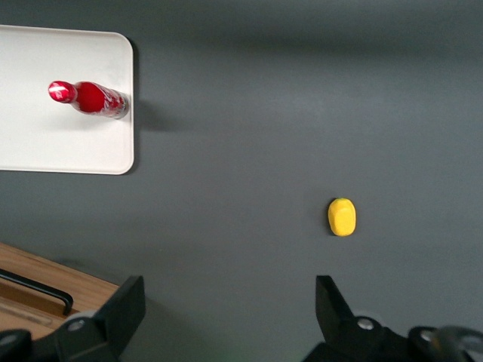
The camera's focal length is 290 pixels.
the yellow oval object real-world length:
0.07 m.
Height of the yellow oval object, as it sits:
0.04 m.
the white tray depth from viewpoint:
0.56 m.
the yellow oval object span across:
0.05 m.
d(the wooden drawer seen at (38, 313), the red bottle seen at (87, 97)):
0.35 m.
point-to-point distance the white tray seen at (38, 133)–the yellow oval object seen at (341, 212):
0.62 m.
